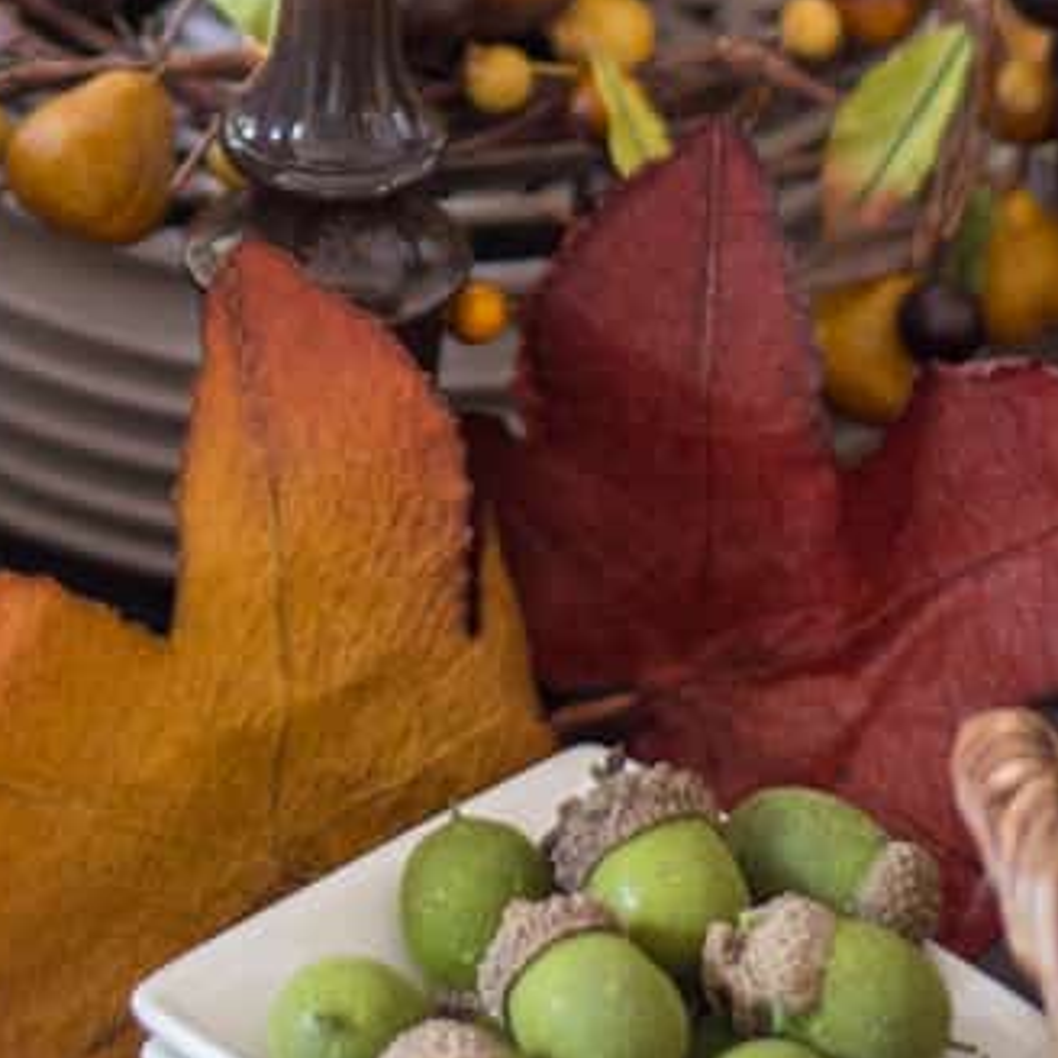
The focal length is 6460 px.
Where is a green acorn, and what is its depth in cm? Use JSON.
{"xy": [833, 988], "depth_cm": 69.0}
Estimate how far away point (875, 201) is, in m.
0.86
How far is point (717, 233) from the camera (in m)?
0.76
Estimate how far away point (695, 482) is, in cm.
77.0
